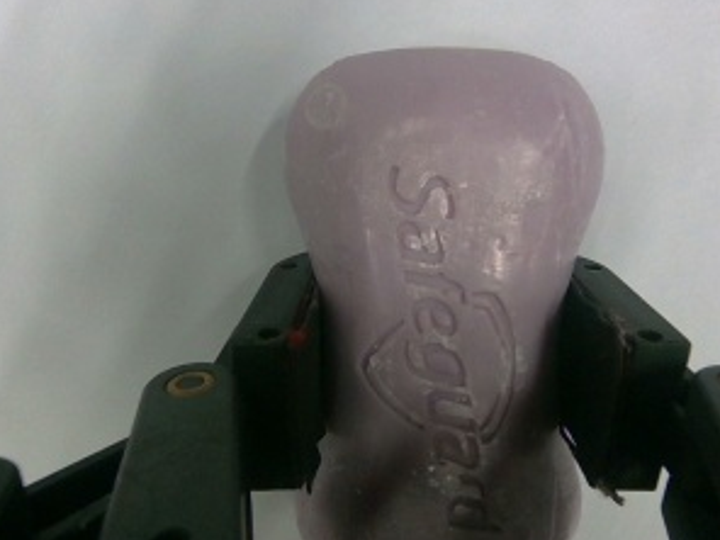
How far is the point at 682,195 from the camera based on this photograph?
0.100 m

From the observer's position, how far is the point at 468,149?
7.0 centimetres

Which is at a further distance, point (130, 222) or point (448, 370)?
point (130, 222)

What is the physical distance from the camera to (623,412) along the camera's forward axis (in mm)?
68

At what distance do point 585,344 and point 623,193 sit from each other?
4.1 cm

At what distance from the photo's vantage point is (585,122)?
0.242 feet

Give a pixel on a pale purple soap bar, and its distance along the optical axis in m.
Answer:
(443,229), 0.071 m

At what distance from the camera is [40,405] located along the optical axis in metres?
0.116

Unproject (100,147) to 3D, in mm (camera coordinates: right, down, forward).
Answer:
(-51, -24, 107)

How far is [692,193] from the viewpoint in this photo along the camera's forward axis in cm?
10.0

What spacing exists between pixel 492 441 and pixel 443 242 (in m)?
0.030

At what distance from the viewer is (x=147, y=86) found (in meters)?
0.104

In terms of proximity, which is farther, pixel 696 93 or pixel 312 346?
pixel 696 93

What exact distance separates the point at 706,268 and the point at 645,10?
2.01 inches

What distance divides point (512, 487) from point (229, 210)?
72mm

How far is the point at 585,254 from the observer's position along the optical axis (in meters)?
0.104

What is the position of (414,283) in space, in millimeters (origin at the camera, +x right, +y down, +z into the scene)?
(8, 2, 72)
